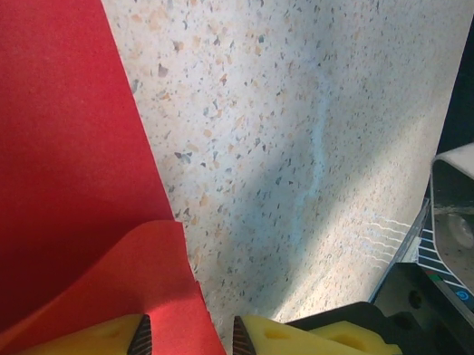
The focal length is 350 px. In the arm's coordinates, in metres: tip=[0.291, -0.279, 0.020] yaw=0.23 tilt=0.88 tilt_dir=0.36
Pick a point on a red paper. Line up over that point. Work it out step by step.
Red paper: pixel (14, 148)
Where the gripper would land: (163, 314)
Error right in the image ≈ -0.032 m
Error up in the image ≈ 0.054 m
Image right, in the arm's axes = (cos(yaw), sin(yaw)) = (cos(0.23), sin(0.23)) = (0.974, 0.228)
Image up, in the arm's axes = (-sin(yaw), cos(yaw)) = (-0.228, 0.974)
Move = error right × image right + error up × image up = -0.032 × (0.974, 0.228) + 0.054 × (-0.228, 0.974) = (-0.043, 0.045) m
Goal = tip + move = (0.291, -0.279) + (-0.043, 0.045) = (0.248, -0.234) m
Distance to move = √((-0.043)² + 0.045²) = 0.062 m
Lined up to begin with (within 0.02 m)? 0.062 ≥ 0.02, so no
